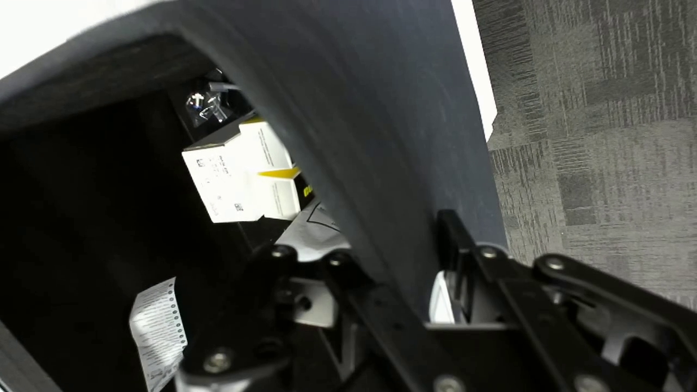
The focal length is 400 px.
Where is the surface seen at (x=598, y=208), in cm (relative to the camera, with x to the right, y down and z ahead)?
(81.9, 3.7, 132.6)

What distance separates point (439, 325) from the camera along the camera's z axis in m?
0.09

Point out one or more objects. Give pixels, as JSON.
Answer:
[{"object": "box", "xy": [403, 109]}, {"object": "printed paper", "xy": [158, 332]}]

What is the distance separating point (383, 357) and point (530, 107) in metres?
1.35

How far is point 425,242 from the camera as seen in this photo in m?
0.15

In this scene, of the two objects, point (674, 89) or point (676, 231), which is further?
point (676, 231)

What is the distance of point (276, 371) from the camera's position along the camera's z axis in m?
0.08

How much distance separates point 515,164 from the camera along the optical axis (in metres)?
1.38

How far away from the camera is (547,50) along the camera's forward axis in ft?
3.85

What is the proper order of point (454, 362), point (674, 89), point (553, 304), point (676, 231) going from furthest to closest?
1. point (676, 231)
2. point (674, 89)
3. point (553, 304)
4. point (454, 362)

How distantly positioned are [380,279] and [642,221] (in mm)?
1487

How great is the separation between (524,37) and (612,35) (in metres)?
0.22

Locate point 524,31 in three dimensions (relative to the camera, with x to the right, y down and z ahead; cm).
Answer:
(50.6, -48.9, 117.5)

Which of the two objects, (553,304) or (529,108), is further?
(529,108)

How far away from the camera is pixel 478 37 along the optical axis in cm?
111.8

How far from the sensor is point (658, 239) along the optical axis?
1.29 m

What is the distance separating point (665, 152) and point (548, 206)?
1.190 feet

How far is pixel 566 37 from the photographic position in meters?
1.14
